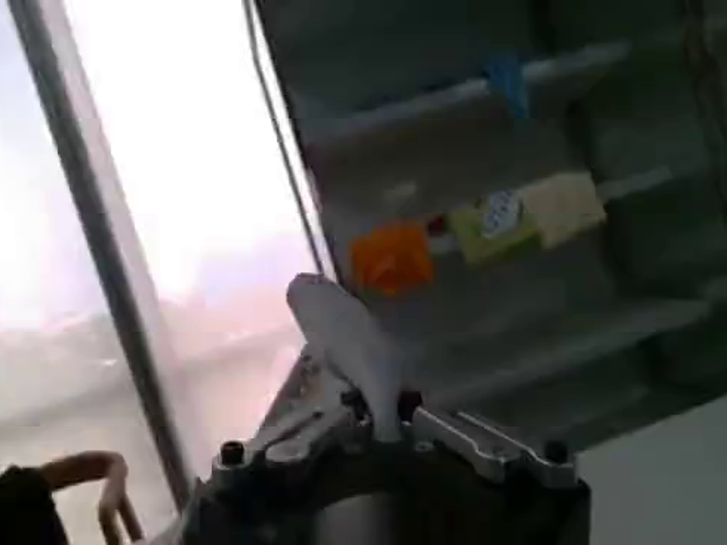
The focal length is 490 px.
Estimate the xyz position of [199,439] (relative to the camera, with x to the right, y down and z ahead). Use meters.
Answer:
(-0.577, 0.584, 1.683)

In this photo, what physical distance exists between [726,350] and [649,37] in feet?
2.767

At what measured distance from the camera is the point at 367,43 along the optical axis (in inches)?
61.72

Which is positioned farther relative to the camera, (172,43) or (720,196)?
(172,43)

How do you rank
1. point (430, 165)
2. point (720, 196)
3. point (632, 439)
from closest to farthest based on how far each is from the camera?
point (632, 439) → point (720, 196) → point (430, 165)

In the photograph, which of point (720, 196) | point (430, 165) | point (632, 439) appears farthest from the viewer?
point (430, 165)

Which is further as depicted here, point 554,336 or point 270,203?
point 270,203

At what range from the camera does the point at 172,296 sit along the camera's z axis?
1666 millimetres

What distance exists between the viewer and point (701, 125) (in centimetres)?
118.4

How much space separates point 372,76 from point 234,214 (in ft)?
2.114

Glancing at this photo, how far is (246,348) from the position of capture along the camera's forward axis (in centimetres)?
168.7

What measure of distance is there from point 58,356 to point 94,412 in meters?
0.232

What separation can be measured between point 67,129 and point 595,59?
164.1 centimetres

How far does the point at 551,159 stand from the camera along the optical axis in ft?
5.350

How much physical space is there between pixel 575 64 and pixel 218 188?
1142mm

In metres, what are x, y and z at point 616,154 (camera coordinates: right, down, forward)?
(0.747, -0.348, 1.463)

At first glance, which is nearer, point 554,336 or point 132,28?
point 554,336

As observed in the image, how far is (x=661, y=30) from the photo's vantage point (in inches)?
47.30

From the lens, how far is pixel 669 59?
47.35 inches

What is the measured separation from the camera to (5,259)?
5.347ft

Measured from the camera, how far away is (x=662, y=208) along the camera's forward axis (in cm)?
136.6

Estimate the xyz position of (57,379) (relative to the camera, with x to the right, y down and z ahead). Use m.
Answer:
(-1.070, 0.374, 1.656)

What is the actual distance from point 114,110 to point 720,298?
190.7cm
